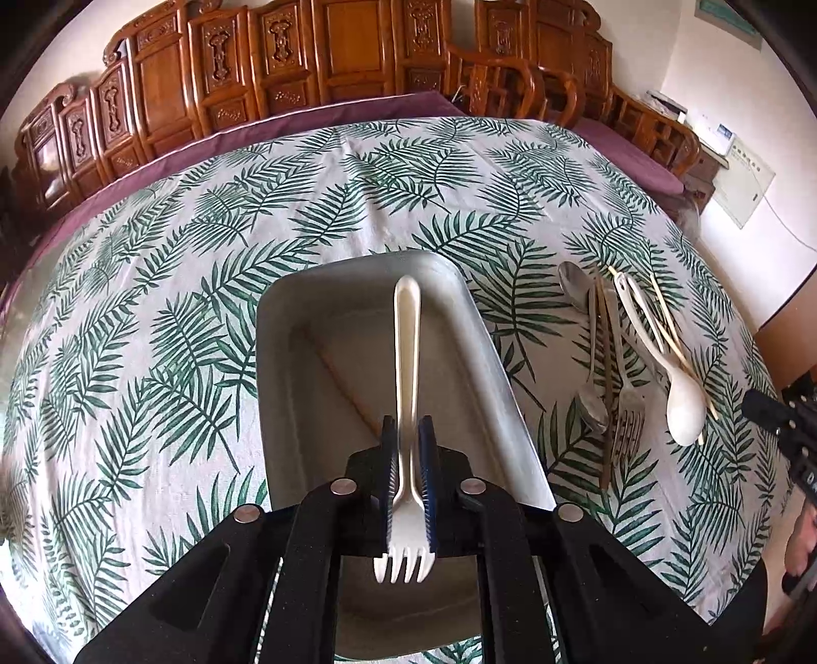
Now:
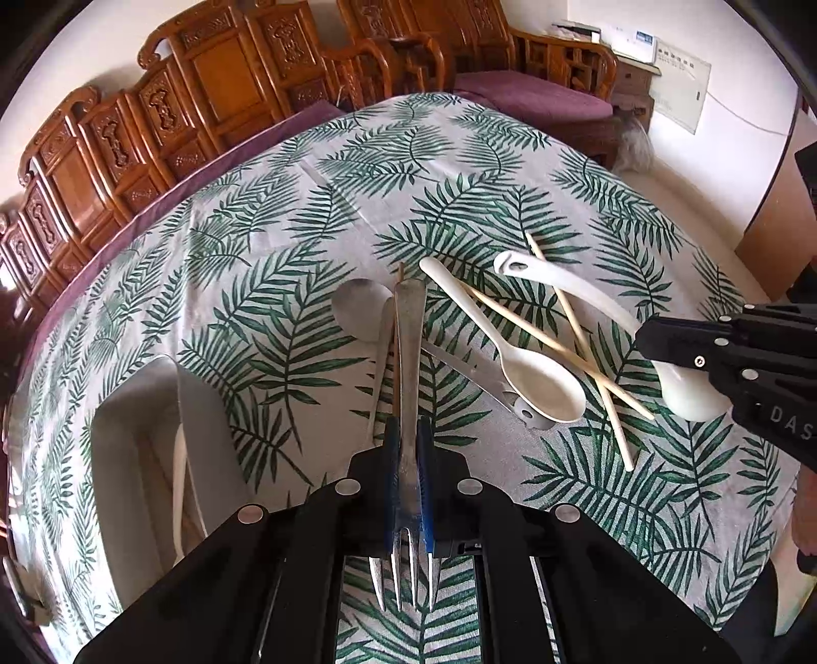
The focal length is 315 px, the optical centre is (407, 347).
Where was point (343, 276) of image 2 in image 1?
[548, 257]
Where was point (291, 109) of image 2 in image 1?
[404, 89]
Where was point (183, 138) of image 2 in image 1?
[291, 75]
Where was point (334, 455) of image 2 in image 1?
[562, 389]
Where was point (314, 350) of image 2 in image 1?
[536, 305]
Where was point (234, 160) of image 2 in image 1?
[343, 114]
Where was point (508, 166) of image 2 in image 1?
[636, 220]
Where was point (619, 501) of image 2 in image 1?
[704, 458]
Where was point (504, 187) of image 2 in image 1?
[638, 236]
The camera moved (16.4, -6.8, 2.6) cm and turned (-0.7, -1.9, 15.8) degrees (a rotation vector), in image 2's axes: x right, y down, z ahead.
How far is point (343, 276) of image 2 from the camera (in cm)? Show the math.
Same point in image 1: (548, 257)
Lens distortion: too large to triangulate
Estimated depth ≈ 23.8 cm
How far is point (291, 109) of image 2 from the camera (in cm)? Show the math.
Same point in image 1: (404, 89)
Lens distortion: too large to triangulate
Estimated depth ≈ 79.7 cm
